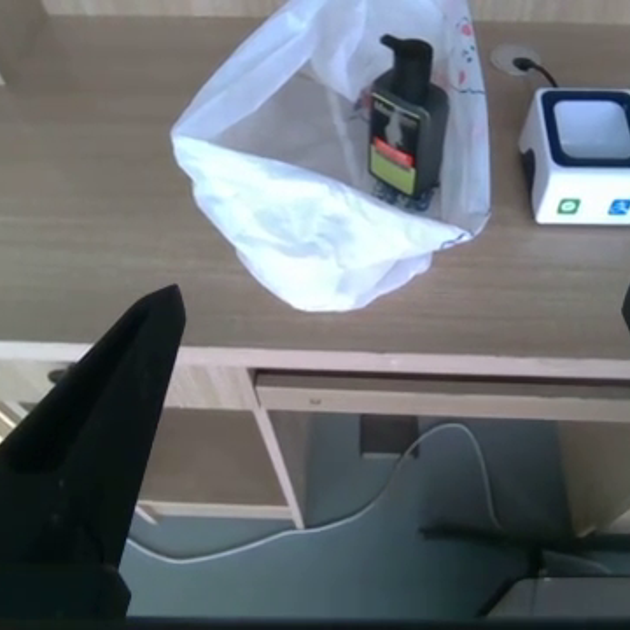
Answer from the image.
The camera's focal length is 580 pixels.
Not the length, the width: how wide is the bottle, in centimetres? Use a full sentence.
A grasp on the bottle requires a jaw opening of about 6.1 cm.

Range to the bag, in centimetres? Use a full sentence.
The bag has a depth from the camera of 36.3 cm.

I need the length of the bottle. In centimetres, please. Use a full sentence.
At its longest, the bottle measures roughly 12.6 cm.

